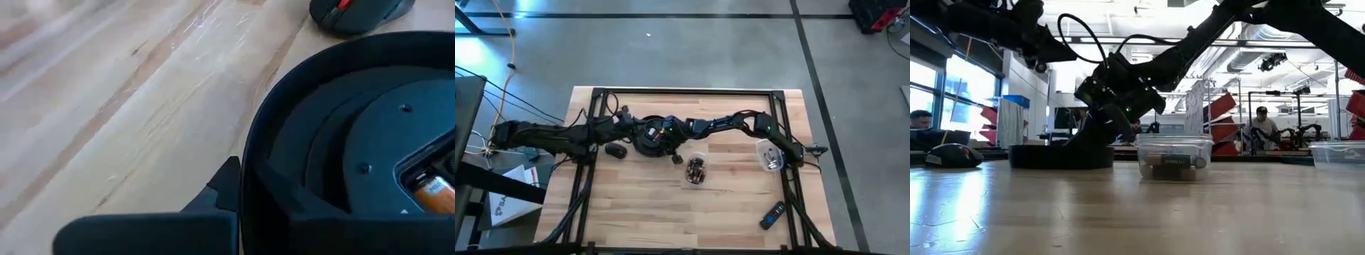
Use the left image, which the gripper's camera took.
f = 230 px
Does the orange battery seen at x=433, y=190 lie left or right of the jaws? Right.
